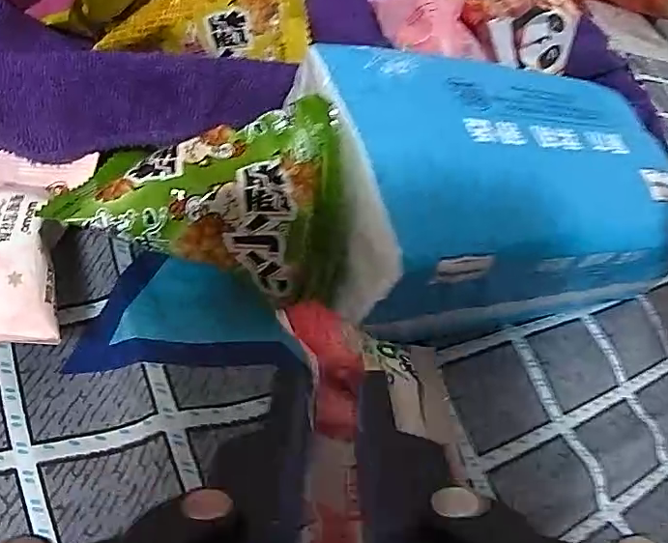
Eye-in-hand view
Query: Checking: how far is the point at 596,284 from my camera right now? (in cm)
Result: From the viewpoint of this photo, the point at 596,284 is 20.2 cm away.
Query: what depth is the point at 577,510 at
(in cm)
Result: Looking through the camera, the point at 577,510 is about 17.7 cm away.
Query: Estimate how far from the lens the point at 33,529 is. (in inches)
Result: The camera sees the point at 33,529 at a depth of 4.9 in.
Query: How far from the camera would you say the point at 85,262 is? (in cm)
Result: From where the picture was taken, the point at 85,262 is about 16.9 cm away.
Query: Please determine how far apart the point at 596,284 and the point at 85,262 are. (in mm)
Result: In the real scene, the point at 596,284 and the point at 85,262 are separated by 174 mm, point to point.
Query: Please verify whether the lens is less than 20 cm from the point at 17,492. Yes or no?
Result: yes
